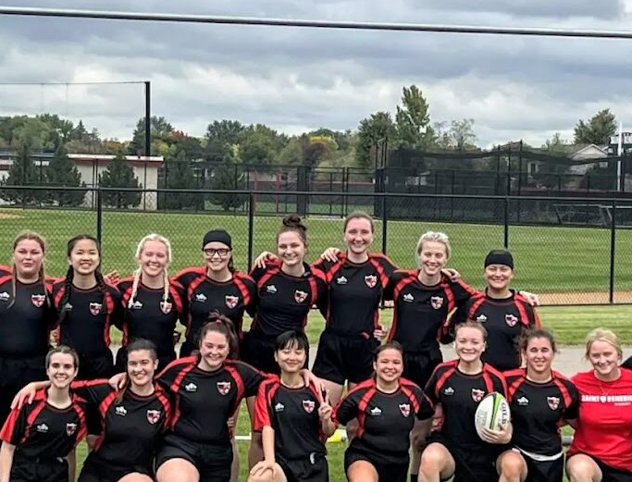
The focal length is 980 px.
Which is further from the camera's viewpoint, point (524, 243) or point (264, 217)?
point (264, 217)

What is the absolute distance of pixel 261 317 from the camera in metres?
6.38

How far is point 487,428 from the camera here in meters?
5.39

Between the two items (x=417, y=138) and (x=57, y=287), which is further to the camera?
(x=417, y=138)

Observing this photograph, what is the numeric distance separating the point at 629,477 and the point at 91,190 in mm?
12073

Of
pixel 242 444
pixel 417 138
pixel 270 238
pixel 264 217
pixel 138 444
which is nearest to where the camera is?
pixel 138 444

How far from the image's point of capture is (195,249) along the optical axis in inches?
971

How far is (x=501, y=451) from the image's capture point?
5597 millimetres

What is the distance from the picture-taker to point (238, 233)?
28.7 m

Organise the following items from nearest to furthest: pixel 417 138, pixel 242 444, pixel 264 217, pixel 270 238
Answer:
pixel 242 444 < pixel 270 238 < pixel 264 217 < pixel 417 138

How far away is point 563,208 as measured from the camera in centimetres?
3699

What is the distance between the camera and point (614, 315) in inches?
619

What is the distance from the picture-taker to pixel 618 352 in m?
5.70

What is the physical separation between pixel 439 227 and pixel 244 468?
26679 mm

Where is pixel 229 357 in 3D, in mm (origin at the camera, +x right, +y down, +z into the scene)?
(-522, 700, 5891)

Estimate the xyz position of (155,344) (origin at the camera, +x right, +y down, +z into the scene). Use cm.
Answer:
(-98, 63, 600)

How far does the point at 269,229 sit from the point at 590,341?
24.9m

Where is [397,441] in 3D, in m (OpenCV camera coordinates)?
(0.46, 1.14, 5.59)

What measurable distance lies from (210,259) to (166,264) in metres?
0.28

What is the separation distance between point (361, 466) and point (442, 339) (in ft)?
3.86

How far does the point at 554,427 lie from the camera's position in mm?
5641

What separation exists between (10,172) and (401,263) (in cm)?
2737

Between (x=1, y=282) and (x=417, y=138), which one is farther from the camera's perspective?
(x=417, y=138)
